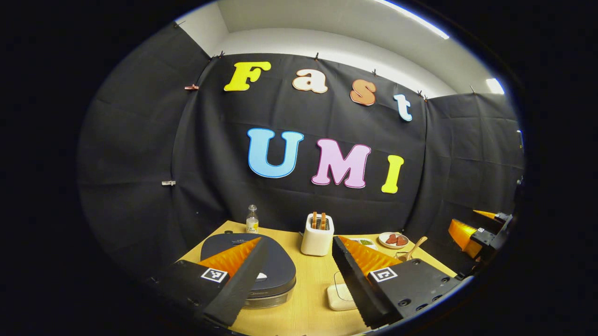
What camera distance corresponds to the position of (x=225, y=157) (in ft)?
2.748

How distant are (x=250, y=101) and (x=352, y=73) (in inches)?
30.89

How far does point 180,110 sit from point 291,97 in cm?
77.3

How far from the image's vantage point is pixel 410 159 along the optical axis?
88.6 cm

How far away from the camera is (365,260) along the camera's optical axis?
0.088 m

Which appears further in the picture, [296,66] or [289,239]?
[296,66]

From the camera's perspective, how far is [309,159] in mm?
877

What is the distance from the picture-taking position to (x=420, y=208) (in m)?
0.868

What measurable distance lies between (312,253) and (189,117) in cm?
120.2

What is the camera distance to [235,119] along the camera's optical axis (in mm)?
856

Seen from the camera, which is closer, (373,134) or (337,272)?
(337,272)

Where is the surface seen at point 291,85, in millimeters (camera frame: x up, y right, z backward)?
(627, -49, -863)

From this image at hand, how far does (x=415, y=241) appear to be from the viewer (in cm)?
76.3

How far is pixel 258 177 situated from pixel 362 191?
654 millimetres

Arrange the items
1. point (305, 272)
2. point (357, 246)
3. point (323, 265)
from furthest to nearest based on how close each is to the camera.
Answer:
point (323, 265)
point (305, 272)
point (357, 246)

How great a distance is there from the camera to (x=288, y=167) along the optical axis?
2.841 ft

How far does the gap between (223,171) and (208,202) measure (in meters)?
0.271

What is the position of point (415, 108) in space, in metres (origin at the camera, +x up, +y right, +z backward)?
(0.580, 0.975, -0.882)

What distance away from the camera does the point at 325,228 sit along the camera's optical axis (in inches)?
23.75

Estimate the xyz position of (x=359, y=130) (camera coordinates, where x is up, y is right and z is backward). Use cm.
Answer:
(27.1, 38.8, -87.9)

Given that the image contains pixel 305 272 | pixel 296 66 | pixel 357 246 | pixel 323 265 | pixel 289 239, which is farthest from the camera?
pixel 296 66

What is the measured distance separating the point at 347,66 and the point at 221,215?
153.8 centimetres

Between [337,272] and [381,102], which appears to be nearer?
[337,272]
